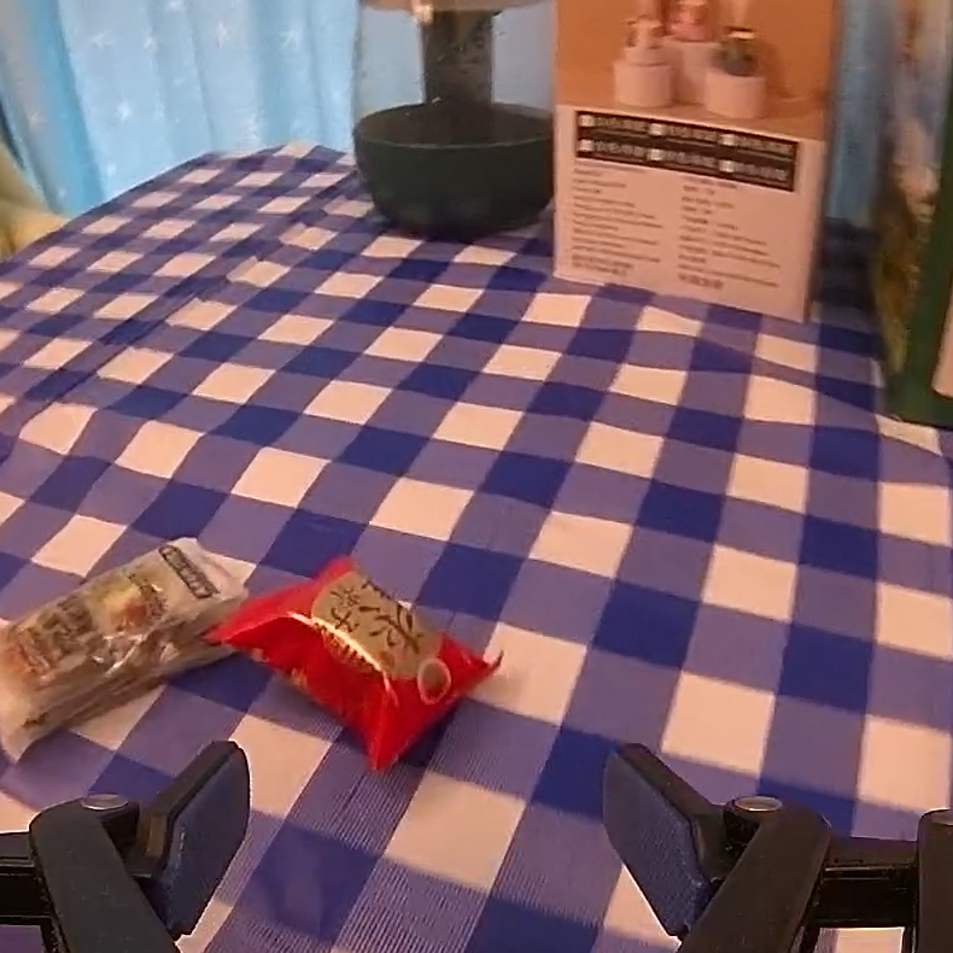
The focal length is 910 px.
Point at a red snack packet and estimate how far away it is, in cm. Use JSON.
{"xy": [343, 638], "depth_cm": 22.8}
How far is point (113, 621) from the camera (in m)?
0.251
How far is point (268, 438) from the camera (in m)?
0.346
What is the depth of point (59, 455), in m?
0.351
